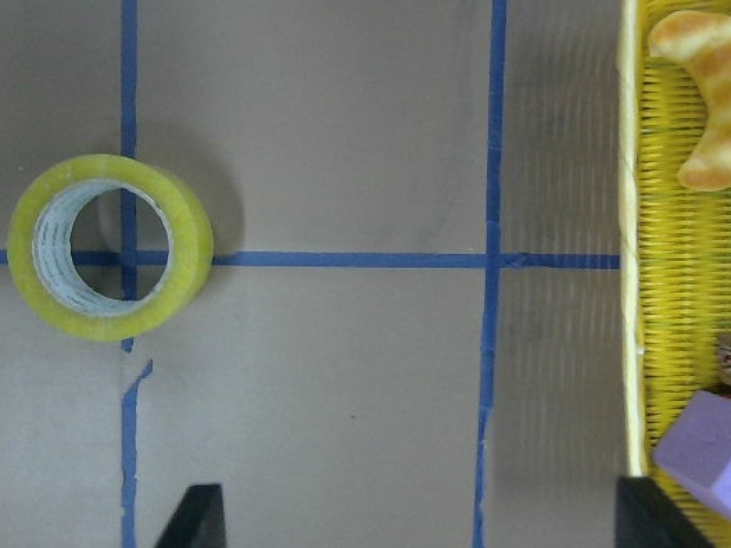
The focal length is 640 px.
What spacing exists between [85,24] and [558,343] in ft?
1.234

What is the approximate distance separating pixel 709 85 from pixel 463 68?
15.4 centimetres

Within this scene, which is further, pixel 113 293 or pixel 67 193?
pixel 113 293

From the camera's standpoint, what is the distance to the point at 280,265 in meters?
0.429

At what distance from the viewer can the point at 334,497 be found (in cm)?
44.3

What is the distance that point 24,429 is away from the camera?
43.2 centimetres

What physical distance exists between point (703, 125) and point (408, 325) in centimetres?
23.7

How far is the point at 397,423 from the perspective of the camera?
0.441m

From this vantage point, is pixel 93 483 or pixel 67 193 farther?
pixel 93 483

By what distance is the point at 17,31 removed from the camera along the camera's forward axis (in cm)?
41.0

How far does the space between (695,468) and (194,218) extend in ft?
1.112

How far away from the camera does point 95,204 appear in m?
0.422

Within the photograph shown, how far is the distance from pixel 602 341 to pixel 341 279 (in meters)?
0.184

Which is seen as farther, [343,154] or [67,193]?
[343,154]

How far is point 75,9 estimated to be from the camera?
0.410 meters

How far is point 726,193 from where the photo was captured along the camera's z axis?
0.432 m

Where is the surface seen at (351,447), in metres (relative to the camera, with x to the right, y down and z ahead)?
(-0.009, 0.118, 0.441)

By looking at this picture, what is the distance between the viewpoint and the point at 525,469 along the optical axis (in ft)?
1.467

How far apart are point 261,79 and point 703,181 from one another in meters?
0.292

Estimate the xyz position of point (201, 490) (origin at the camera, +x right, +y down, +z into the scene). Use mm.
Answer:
(-36, 47, 142)

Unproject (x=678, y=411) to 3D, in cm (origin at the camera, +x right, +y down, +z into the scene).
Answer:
(21.2, 9.3, 43.6)
